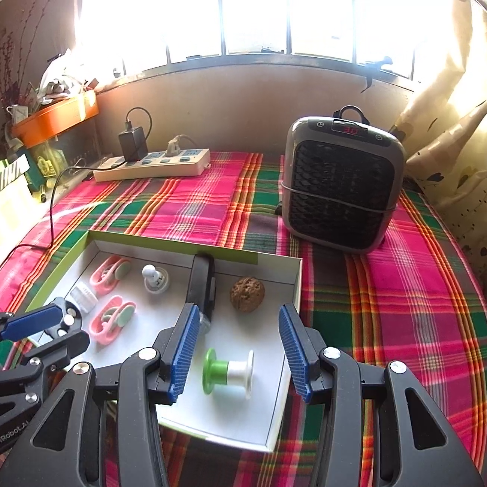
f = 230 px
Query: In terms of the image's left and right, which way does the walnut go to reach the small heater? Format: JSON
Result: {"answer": "right"}
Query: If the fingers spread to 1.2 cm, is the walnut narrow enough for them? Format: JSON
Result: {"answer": false}
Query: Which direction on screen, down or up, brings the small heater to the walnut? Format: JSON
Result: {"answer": "down"}
